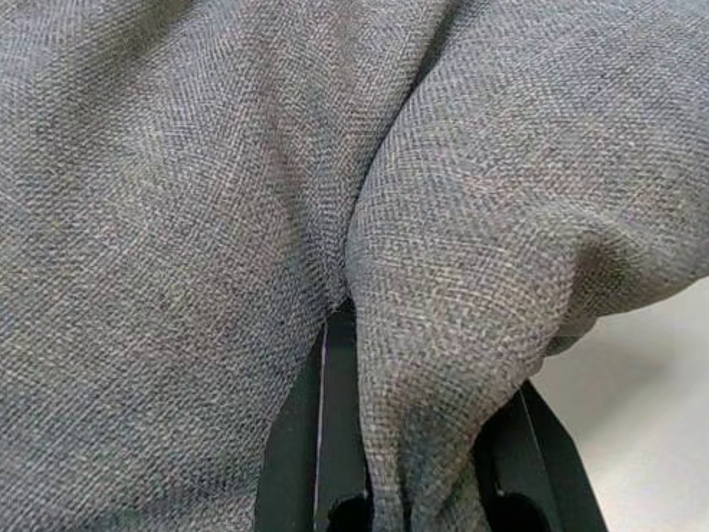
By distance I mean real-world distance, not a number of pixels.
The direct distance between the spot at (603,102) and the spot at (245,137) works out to 5.8cm.
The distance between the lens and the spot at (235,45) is 10.5cm.
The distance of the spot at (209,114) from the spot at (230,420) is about 5.1cm.
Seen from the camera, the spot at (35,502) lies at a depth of 7.8cm.
